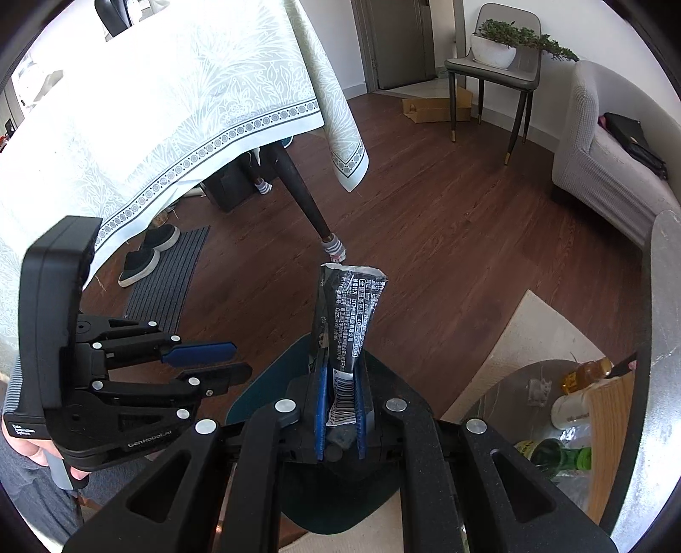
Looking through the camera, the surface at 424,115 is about 119.3 cm away.
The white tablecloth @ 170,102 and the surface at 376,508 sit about 54.4 cm from each other.
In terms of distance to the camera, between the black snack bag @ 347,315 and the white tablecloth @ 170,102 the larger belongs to the white tablecloth.
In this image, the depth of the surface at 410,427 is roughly 6.8 cm.
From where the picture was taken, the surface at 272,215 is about 94.4 cm away.
